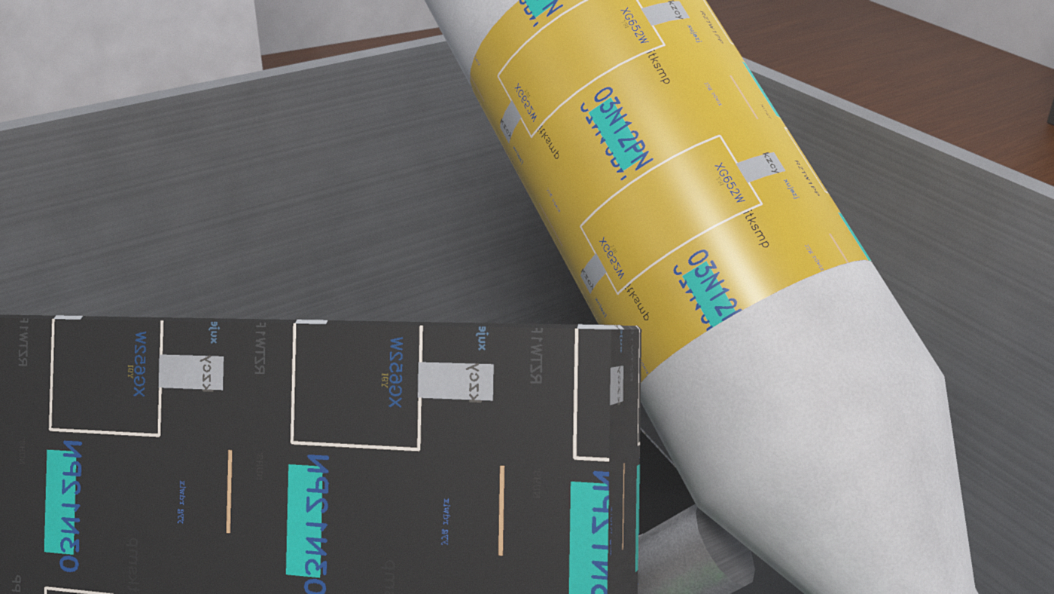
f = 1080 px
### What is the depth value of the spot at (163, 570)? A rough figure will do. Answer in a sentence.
Along the camera's viewing axis, the spot at (163, 570) is 25 cm out.

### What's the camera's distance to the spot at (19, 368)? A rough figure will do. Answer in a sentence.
In this image, the depth of the spot at (19, 368) is roughly 26 cm.

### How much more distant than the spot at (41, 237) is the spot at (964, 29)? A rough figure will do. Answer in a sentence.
The difference in camera distance, the spot at (964, 29) minus the spot at (41, 237), is 254 cm.

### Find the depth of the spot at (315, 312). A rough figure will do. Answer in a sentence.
The depth of the spot at (315, 312) is 47 cm.

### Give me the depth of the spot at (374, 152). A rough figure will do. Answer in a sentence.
The z-distance from the camera to the spot at (374, 152) is 45 cm.

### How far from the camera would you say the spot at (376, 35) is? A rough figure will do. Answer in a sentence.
The camera is separated from the spot at (376, 35) by 287 cm.

